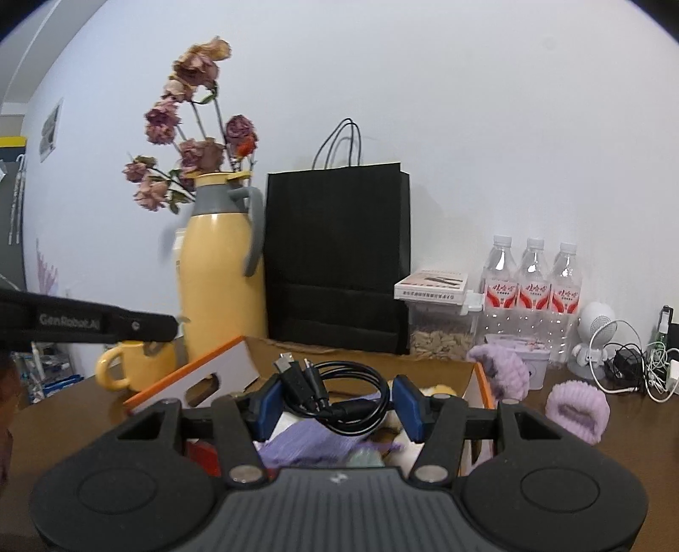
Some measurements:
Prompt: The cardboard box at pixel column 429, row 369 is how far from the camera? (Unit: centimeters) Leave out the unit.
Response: 37.2

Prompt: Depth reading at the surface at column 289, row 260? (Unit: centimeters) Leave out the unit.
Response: 54.6

